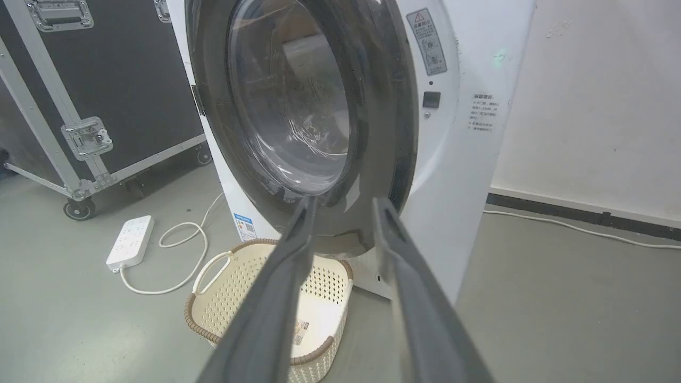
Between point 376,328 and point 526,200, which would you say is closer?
point 376,328

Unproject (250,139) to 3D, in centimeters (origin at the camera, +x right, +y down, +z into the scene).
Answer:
(-17.9, -10.4, 52.8)

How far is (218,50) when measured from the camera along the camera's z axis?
445 millimetres

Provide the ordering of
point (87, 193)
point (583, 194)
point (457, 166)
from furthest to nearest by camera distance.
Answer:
point (87, 193)
point (583, 194)
point (457, 166)

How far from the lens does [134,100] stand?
98.8cm

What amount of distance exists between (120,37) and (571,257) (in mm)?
1625

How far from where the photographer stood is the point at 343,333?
1.889 ft

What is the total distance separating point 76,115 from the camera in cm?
83.1

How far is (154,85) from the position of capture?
1.037 metres

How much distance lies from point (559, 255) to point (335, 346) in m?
0.682

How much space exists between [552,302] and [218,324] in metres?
0.769

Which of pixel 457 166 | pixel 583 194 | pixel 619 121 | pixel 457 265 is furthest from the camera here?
pixel 583 194

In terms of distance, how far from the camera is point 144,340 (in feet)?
1.919

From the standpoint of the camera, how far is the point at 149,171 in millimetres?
1358

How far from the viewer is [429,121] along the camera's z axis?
1.243 feet

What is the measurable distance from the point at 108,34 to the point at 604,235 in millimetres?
1746

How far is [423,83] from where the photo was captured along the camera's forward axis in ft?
1.176

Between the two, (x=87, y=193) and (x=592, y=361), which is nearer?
(x=592, y=361)

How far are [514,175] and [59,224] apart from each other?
5.776ft

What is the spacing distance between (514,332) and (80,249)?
52.93 inches

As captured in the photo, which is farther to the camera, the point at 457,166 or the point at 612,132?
the point at 612,132

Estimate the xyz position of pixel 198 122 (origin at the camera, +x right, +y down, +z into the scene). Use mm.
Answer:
(-686, -333, 1255)

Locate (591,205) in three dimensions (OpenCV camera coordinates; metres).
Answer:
(0.775, 0.047, 0.766)
